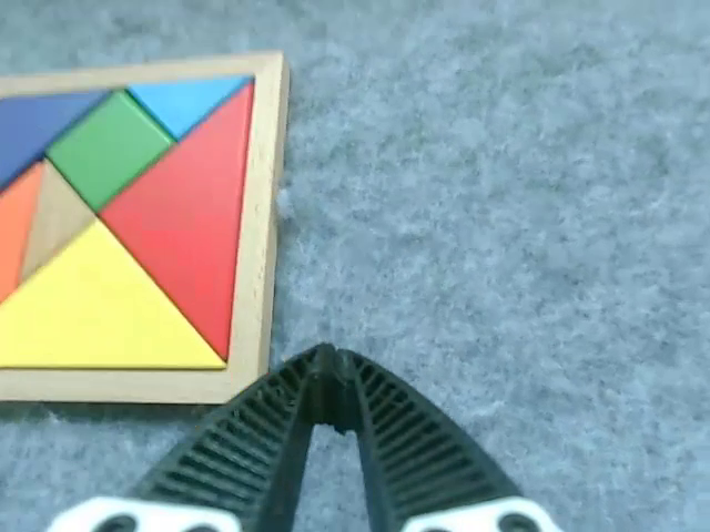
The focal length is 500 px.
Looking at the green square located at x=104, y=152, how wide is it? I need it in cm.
about 3.4 cm

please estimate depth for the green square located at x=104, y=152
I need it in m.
about 0.170 m

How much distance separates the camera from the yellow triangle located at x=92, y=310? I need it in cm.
about 15.4 cm

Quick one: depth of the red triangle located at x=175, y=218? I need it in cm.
about 15.9 cm

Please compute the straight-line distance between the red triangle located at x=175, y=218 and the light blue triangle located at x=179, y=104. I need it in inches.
about 1.7 in

